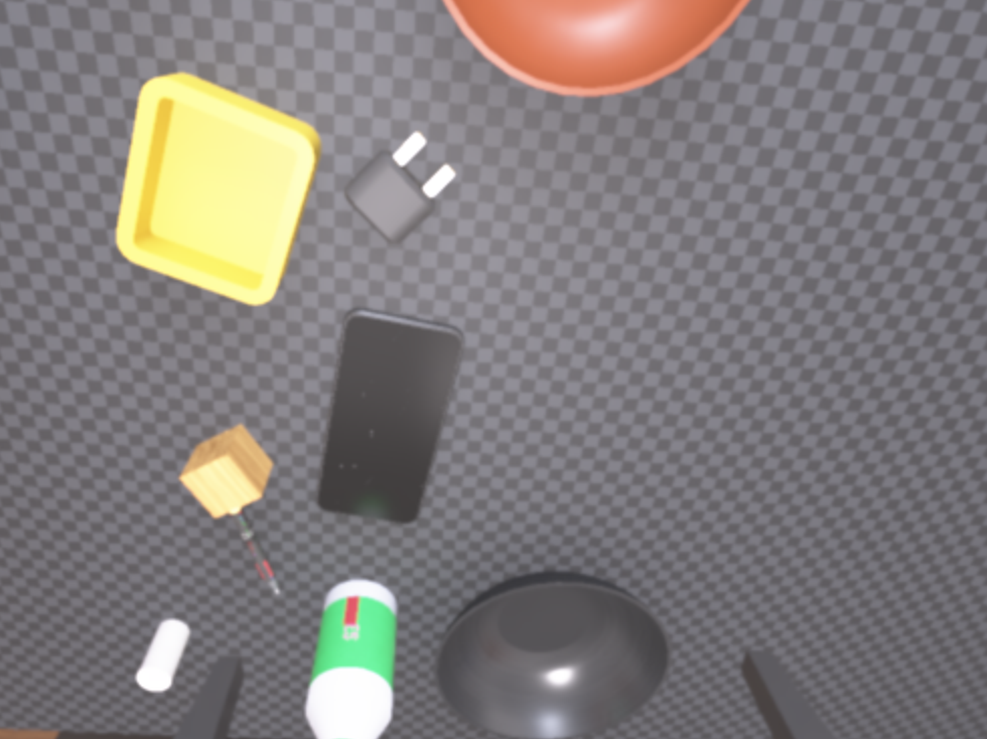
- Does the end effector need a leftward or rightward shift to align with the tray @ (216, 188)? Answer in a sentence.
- The lateral correction needed for the tray @ (216, 188) is to the left.
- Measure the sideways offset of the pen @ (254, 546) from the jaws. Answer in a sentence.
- The left-right offset of the pen @ (254, 546) with respect to the end effector is 5.5 inches to the left.
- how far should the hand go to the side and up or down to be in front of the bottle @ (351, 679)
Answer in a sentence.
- The gripper is lined up with the bottle @ (351, 679) once it moves 2.5 inches to the left and 10.4 inches down.
